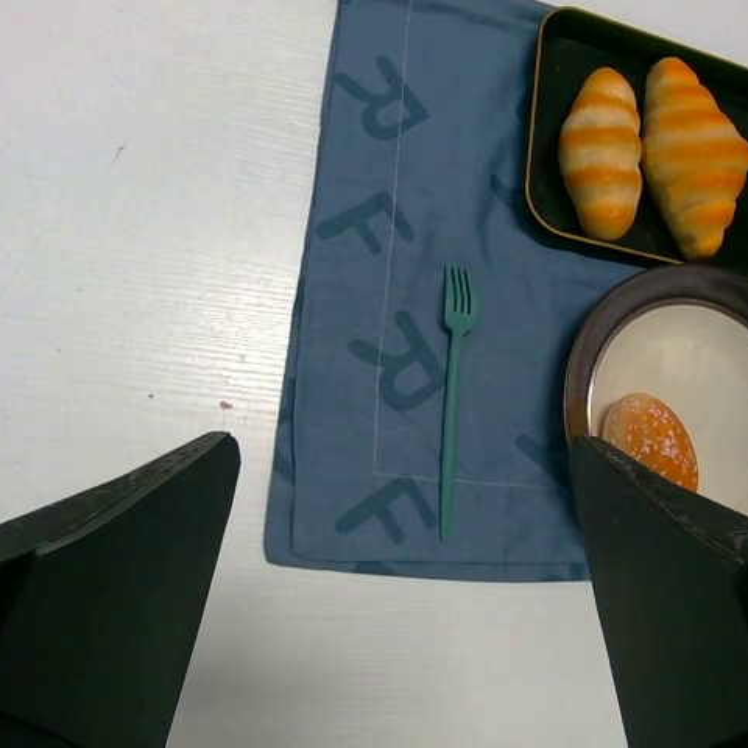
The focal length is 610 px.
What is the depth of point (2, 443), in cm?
32.8
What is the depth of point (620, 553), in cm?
11.6
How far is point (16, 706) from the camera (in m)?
0.072
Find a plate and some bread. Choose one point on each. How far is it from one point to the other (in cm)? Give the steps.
Plate: at (689, 335), depth: about 44.0 cm
Bread: at (695, 156), depth: about 42.9 cm
Offset across the image: about 12.6 cm
Depth offset = 44.0 - 42.9 = 1.1 cm
Straight-line distance = sqrt(offset across the image^2 + depth offset^2) = sqrt(12.6^2 + 1.1^2) = 12.6 cm
